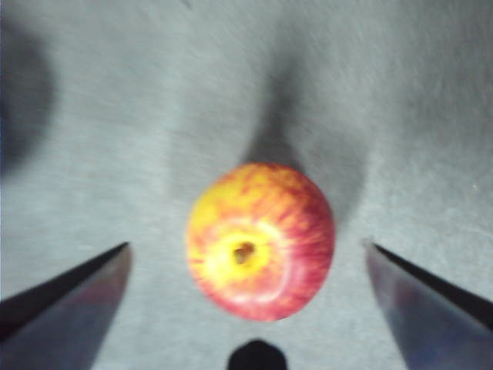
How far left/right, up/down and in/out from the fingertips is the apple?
right by 0.4 cm, up by 0.2 cm, forward by 1.2 cm
